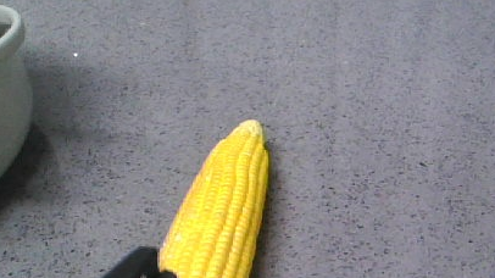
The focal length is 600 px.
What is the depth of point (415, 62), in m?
0.55
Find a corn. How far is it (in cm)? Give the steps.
Position in the image: (207, 248)
Edge pixels: (169, 233), (253, 253)
Apparent size = √((253 - 169)² + (253 - 233)²) = 86 px
Real size ≈ 4.7 cm
Distance from the camera = focal length · real size / apparent size = 600 · 4.7 / 86 = 32.8 cm
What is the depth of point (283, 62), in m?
0.54
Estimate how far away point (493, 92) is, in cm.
51.1
